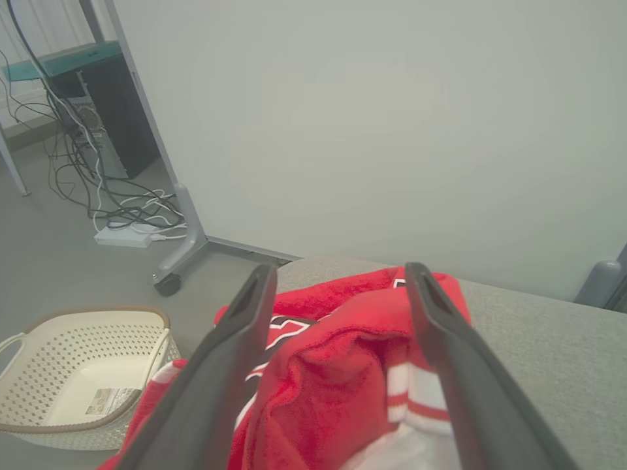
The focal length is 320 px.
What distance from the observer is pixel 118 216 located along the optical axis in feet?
4.154

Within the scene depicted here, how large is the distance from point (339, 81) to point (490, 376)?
0.543m

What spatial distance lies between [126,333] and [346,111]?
61.8cm

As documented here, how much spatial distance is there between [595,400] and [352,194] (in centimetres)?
49.5

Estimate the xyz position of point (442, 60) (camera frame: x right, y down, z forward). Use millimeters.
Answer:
(183, -249, 443)

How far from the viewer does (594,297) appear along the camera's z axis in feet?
1.693

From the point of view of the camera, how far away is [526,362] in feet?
0.774

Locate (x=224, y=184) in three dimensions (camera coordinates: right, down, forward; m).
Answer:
(-0.204, -0.117, 0.771)

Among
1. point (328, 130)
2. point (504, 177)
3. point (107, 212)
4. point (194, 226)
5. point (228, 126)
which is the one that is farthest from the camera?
point (107, 212)

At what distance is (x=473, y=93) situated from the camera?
0.447 m

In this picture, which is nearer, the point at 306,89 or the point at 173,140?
the point at 306,89

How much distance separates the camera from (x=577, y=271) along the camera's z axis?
52.0cm

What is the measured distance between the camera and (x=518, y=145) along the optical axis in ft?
1.496

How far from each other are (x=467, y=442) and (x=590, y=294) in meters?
0.663

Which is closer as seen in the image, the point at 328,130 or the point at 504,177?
the point at 504,177

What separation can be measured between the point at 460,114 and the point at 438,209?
0.170 metres

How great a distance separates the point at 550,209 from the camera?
48.3 cm

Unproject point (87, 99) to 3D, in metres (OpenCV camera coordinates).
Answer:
(-0.727, -0.437, 1.093)

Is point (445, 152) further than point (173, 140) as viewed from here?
No

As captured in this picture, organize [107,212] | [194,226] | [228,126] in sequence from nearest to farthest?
[228,126]
[194,226]
[107,212]

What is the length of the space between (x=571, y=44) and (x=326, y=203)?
461 millimetres

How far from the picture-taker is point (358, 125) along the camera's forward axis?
0.552 meters

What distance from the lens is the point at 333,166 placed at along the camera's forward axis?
0.619 meters
